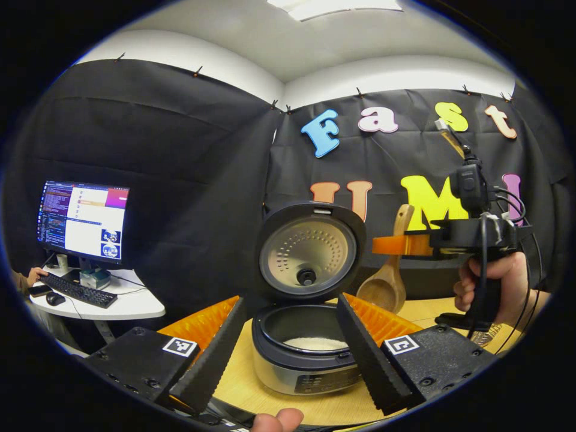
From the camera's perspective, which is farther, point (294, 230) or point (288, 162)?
point (288, 162)

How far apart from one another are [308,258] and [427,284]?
2.170ft

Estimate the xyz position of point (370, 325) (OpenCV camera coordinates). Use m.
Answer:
(0.050, 0.076, 0.091)

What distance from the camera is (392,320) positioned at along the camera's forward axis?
0.088 metres

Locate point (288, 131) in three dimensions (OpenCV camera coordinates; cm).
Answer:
(-0.1, -61.9, 112.4)

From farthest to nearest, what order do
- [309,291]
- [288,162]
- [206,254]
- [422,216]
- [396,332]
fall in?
1. [288,162]
2. [206,254]
3. [422,216]
4. [309,291]
5. [396,332]

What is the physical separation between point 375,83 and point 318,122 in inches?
32.05

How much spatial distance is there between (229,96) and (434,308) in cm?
156.3

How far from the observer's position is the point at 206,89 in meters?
0.749

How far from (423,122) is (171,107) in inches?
48.39

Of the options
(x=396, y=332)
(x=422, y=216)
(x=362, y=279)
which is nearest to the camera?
(x=396, y=332)

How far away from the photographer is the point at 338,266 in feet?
1.215

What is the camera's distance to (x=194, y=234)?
0.819 m

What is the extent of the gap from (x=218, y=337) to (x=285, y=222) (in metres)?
0.236

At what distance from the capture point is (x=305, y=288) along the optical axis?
0.370 m

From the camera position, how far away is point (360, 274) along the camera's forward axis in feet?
2.474

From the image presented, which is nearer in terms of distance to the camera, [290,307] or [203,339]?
[203,339]

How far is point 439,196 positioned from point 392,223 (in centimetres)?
25.6

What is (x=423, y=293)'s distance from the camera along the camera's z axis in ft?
2.032

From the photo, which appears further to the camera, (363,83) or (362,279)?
(363,83)

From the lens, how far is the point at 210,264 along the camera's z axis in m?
0.856

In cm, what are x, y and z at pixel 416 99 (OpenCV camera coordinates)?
(69.6, -73.1, 67.9)

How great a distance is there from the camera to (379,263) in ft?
2.355
